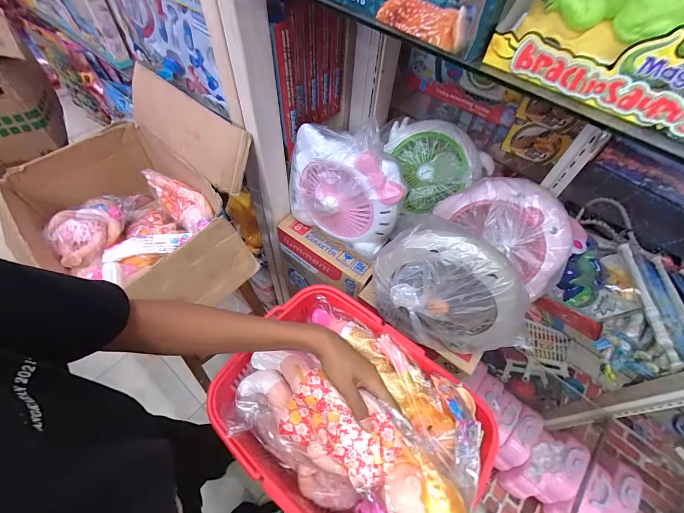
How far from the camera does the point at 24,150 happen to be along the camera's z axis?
106.8cm

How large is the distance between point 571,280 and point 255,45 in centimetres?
91.2

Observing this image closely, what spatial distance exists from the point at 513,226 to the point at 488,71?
33.8 centimetres

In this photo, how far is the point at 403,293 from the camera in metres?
0.56

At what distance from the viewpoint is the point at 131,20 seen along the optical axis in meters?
0.74

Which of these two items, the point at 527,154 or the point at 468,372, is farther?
the point at 527,154

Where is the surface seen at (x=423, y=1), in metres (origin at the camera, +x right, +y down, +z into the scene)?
(0.076, -0.238, 0.300)

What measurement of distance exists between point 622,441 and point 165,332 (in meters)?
1.58

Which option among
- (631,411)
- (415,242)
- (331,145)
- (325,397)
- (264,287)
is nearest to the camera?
(325,397)

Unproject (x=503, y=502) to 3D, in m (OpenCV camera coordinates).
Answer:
(0.535, 0.814, 1.060)

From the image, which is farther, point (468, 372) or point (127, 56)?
point (127, 56)

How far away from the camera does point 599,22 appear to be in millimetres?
252

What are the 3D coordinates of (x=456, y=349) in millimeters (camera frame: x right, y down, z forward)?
(224, 182, 625)

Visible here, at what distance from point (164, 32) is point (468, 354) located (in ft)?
3.09

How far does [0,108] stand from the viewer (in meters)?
0.97

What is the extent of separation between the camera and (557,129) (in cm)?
66.6

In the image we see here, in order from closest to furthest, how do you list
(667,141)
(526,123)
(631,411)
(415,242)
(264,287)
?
(667,141) < (415,242) < (526,123) < (631,411) < (264,287)

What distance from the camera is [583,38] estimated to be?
0.26 m

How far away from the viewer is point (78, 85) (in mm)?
1319

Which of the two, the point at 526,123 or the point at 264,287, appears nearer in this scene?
the point at 526,123

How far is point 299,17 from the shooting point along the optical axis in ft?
1.82

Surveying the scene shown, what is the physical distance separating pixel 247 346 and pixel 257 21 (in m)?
0.48

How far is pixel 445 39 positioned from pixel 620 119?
167 millimetres
